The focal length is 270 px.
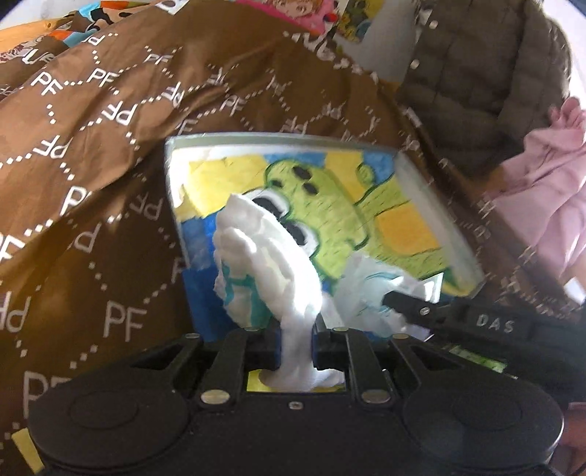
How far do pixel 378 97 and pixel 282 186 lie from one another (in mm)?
283

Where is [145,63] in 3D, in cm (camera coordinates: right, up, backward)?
(-17.6, 22.0, -22.6)

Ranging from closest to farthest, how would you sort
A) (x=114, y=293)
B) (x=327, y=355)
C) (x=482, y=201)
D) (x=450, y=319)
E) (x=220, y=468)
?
1. (x=220, y=468)
2. (x=327, y=355)
3. (x=450, y=319)
4. (x=114, y=293)
5. (x=482, y=201)

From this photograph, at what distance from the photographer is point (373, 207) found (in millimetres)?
343

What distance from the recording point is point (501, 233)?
33.6 centimetres

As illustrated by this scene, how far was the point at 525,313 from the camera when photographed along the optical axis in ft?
0.303

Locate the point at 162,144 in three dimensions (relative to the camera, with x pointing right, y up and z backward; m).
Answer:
(-0.130, 0.105, -0.229)

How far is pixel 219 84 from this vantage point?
0.937 ft

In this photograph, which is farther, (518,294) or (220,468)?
(518,294)

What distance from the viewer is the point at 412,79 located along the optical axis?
1.790 feet

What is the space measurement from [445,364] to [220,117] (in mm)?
315

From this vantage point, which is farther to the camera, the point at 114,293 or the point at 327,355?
the point at 114,293

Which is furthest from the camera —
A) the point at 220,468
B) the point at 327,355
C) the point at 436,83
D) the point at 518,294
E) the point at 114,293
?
the point at 436,83

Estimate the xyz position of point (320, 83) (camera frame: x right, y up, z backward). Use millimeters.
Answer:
(36, 257, -359)

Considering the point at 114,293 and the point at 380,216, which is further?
the point at 380,216

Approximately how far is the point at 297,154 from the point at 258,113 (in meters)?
0.073

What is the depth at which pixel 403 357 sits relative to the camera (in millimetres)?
78

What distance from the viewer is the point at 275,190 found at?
0.925ft

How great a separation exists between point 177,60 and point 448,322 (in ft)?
1.219

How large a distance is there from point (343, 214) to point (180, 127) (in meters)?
0.206

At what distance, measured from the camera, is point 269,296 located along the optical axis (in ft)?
0.399

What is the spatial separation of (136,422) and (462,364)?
91mm

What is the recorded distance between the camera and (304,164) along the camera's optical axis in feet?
1.040
